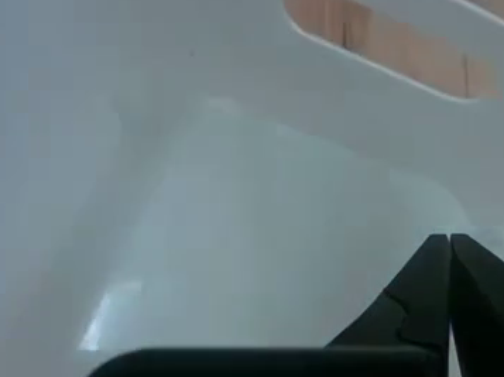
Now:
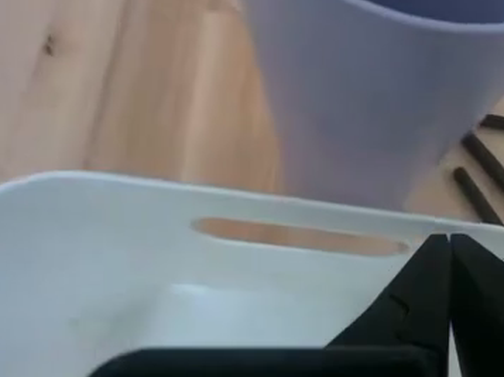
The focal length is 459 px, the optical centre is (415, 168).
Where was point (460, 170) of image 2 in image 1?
out of view
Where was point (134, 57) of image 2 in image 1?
out of view
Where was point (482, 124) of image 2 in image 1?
out of view
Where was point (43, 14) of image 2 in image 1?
out of view
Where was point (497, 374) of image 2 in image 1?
on the gripper
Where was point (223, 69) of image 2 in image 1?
out of view
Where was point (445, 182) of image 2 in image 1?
out of view
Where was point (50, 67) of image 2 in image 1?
out of view
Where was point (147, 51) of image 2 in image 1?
out of view
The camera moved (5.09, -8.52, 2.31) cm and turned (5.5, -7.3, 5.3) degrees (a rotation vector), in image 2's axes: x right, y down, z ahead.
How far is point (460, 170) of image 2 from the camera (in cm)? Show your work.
In image 1: out of view, so can't triangulate
Estimated depth ~ 20.7 cm
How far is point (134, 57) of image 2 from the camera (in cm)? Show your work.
In image 1: out of view, so can't triangulate
Estimated depth ~ 19.8 cm
